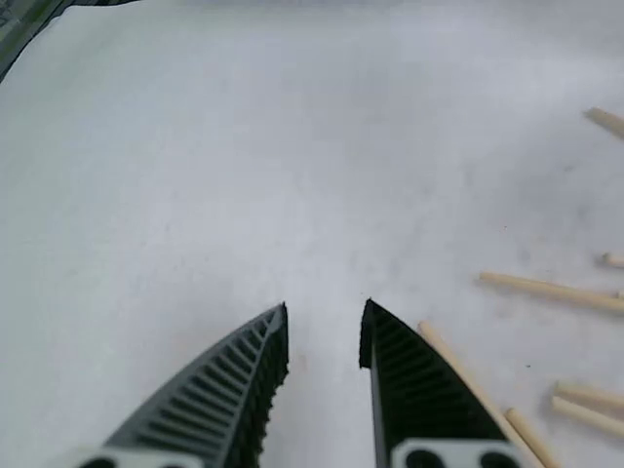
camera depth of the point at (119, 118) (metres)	0.366
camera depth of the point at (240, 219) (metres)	0.266
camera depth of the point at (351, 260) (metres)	0.229
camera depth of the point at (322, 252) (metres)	0.237
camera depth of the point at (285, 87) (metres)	0.323
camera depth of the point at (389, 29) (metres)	0.322
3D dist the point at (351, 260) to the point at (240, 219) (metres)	0.077
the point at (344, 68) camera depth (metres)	0.313
